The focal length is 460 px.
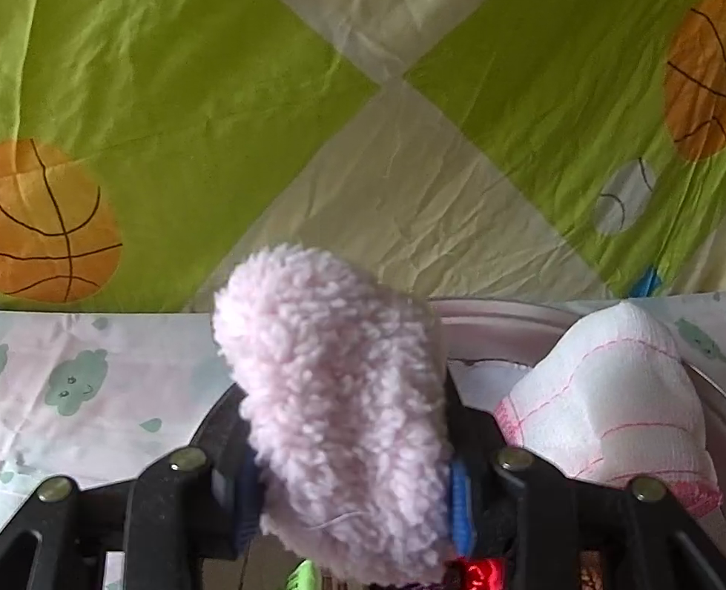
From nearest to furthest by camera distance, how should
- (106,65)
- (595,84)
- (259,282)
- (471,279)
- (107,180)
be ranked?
1. (259,282)
2. (106,65)
3. (107,180)
4. (595,84)
5. (471,279)

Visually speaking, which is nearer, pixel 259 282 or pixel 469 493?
pixel 469 493

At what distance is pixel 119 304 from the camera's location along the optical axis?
0.32m

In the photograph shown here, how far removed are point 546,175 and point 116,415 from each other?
0.34m

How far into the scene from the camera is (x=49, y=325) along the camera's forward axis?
303mm

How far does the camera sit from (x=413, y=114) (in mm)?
272

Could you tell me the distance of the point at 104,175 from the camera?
0.24 meters

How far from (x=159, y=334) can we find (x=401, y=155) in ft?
0.71

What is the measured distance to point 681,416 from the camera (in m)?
0.16

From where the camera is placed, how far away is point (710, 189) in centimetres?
33.2

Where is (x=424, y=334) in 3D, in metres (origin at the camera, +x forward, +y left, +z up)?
(0.101, -0.014, -0.009)

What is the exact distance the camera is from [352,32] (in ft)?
0.73

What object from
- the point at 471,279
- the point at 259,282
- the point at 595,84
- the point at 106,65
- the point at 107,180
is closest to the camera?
the point at 259,282

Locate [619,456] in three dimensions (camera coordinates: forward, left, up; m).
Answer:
(0.158, -0.106, -0.069)

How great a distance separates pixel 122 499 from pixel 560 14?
1.099 feet

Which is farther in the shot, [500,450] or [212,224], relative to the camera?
[212,224]

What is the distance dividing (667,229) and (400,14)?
12.37 inches

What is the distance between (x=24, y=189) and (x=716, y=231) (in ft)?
1.98

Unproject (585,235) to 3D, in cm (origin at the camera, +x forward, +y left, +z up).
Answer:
(34.7, -18.8, 4.7)

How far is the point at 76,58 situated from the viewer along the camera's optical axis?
0.19 meters

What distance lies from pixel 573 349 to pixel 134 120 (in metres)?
0.28

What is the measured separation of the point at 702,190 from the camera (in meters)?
0.33

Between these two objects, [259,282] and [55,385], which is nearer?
[259,282]
